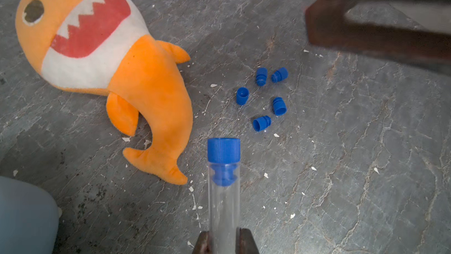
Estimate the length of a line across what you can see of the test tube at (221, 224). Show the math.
True span ~ 1.4 cm
Edges: (210, 224), (239, 224)
Apparent span = 239 - 210 = 29 px
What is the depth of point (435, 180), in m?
0.229
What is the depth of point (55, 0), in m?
0.163
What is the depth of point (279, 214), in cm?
20.0
